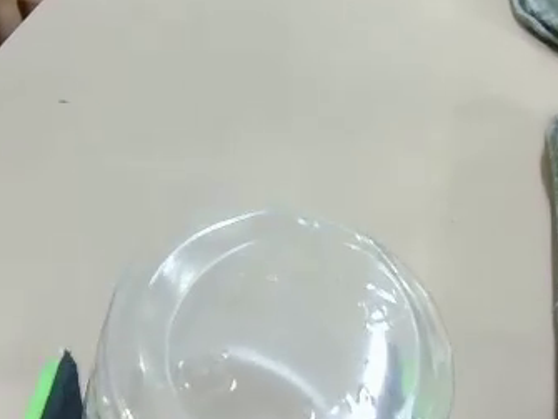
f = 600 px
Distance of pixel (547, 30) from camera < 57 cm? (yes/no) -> yes
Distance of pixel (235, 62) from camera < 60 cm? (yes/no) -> yes
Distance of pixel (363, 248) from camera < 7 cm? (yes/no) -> no
